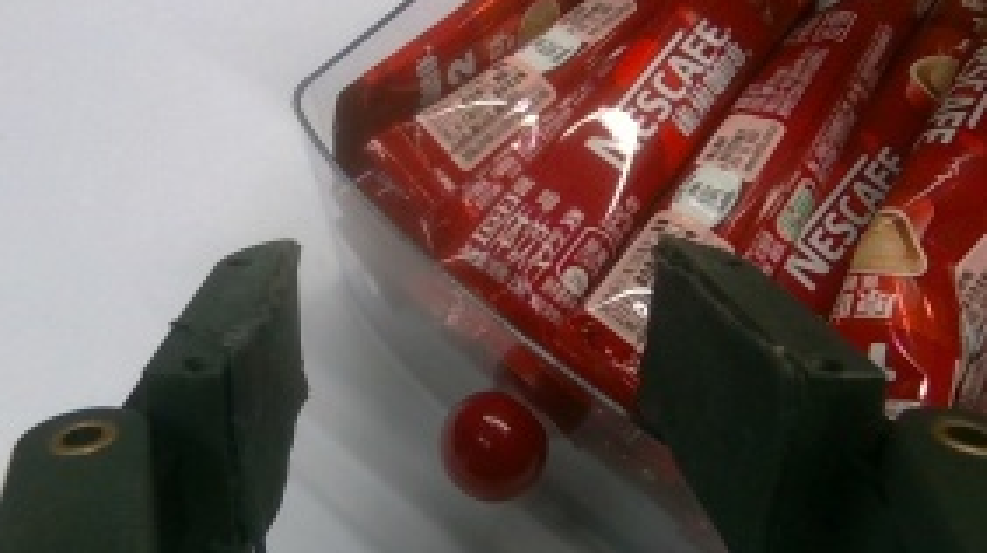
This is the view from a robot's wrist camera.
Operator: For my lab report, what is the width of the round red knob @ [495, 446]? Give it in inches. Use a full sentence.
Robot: The width of the round red knob @ [495, 446] is 0.7 in.
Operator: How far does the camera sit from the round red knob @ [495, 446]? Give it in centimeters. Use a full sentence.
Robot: The round red knob @ [495, 446] has a depth from the camera of 11.7 cm.
